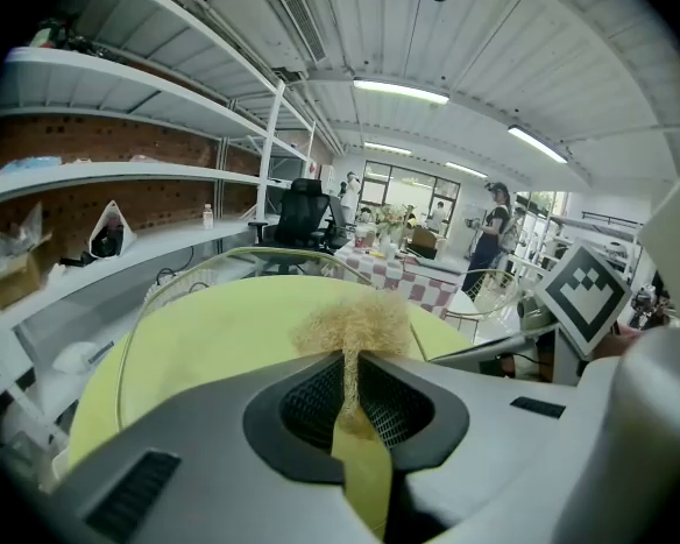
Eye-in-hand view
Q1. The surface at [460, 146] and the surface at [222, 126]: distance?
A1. They're about 4.74 meters apart.

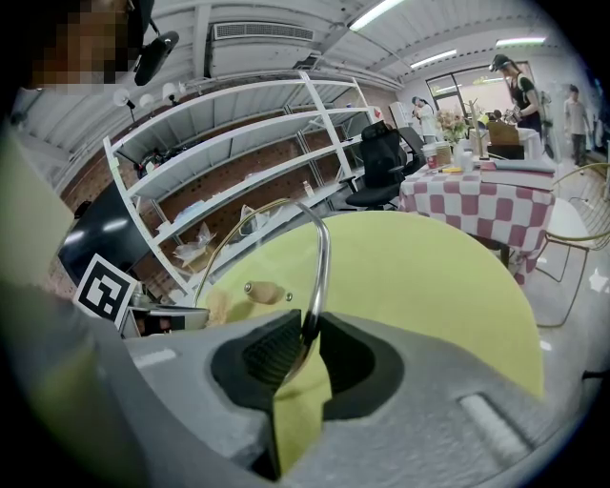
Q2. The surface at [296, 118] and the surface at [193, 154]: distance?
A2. They're about 1.00 meters apart.

